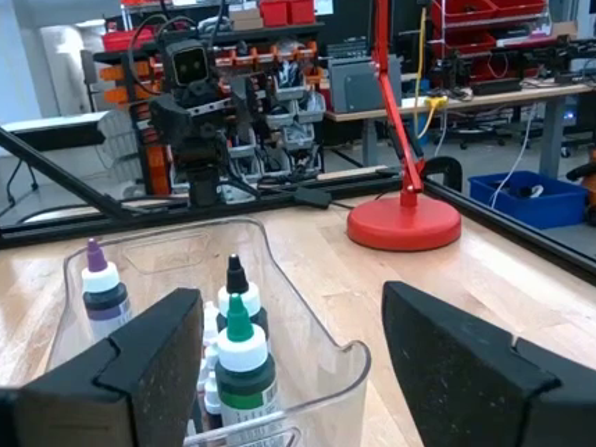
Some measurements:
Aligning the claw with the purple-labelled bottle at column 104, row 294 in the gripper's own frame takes 12.8 centimetres to the left and 12.6 centimetres down.
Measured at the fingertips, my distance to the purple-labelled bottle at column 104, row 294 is 28.3 centimetres.
